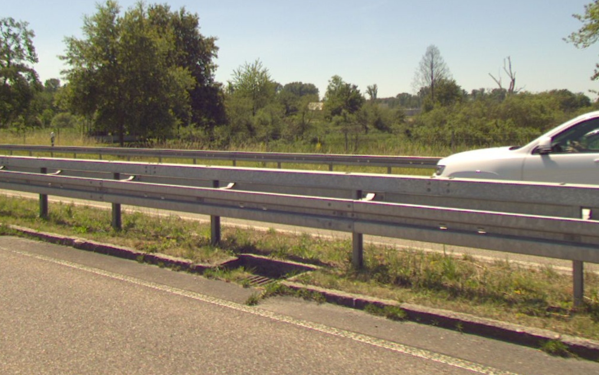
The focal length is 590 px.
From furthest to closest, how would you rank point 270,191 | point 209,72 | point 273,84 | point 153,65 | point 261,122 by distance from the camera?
point 273,84 > point 261,122 > point 209,72 > point 153,65 > point 270,191

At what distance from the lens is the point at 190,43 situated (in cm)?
5457

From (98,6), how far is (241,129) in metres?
23.9

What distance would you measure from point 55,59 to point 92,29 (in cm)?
315

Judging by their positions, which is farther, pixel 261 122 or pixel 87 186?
pixel 261 122

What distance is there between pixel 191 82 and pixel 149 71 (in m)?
3.11

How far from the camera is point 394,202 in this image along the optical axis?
6.10m

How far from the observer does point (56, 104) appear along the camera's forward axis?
35.7m

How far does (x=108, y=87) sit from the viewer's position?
37147 mm

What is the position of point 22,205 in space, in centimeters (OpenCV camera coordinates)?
(-528, 33, 1092)

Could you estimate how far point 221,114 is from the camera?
5365 centimetres

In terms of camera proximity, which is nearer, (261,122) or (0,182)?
(0,182)

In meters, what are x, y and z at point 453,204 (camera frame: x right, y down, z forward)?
(1.45, 0.14, 5.77)

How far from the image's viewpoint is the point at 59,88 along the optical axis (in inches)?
1525

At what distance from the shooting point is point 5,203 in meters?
11.1

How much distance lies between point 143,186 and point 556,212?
15.4 feet

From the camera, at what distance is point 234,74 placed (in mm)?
70038

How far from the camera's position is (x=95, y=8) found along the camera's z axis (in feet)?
124

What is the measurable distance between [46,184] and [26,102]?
73383 mm

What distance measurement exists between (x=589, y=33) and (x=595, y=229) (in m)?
22.3

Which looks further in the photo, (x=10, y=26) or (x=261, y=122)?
(x=10, y=26)

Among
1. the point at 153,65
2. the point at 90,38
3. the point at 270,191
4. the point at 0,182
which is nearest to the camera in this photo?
the point at 270,191

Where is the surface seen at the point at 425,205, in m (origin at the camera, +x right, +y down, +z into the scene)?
(1.08, 0.14, 5.26)
